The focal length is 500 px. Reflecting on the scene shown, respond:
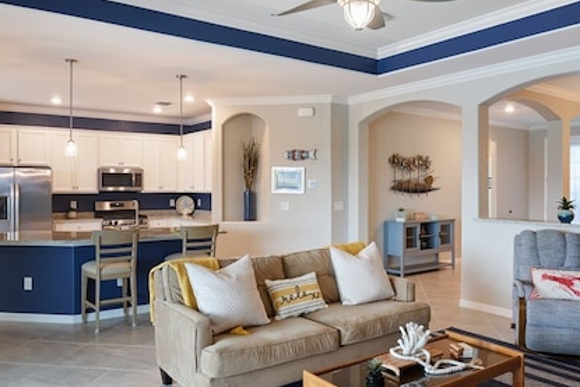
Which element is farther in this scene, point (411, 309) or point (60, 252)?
point (60, 252)

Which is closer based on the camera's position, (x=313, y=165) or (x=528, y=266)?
(x=528, y=266)

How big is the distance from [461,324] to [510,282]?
72 cm

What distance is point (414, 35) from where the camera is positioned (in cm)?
488

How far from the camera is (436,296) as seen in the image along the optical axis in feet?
19.8

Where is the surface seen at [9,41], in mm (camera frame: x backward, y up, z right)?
(-4314, 1299, -2383)

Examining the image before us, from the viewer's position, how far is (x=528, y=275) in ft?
14.7

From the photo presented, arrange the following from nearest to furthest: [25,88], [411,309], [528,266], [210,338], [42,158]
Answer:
[210,338], [411,309], [528,266], [25,88], [42,158]

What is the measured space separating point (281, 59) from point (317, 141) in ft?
6.55

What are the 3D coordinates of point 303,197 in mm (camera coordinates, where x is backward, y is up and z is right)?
(-6731, -54, 198)

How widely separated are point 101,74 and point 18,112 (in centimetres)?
306

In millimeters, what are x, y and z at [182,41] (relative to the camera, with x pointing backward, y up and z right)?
(-4213, 1289, -903)

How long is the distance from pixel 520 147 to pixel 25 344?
883 cm

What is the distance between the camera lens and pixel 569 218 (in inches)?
182

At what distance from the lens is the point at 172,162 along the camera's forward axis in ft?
29.9

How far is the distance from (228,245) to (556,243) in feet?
13.7

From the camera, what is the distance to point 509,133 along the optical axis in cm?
933

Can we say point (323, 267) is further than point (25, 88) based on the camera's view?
No

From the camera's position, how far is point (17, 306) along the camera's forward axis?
17.0 ft

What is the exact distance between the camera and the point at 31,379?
3630mm

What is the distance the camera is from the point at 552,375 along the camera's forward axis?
349 centimetres

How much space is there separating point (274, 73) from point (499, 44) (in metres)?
2.28

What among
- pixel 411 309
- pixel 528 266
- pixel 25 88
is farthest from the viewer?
pixel 25 88
